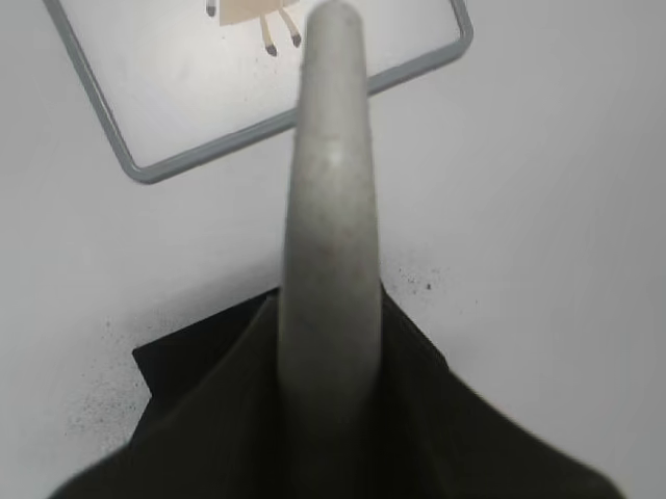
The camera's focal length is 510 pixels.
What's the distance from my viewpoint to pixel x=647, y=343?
35.5cm from the camera.
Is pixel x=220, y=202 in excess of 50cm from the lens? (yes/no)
No
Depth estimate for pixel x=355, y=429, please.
Approximately 8.6cm.
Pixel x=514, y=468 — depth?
I'd estimate 5.9cm.
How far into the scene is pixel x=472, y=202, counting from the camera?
Around 32.8cm.
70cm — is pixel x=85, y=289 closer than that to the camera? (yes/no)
Yes
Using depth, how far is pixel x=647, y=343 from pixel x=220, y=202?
30.4cm or so.
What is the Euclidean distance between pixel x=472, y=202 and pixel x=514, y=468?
My estimate is 28.1cm.
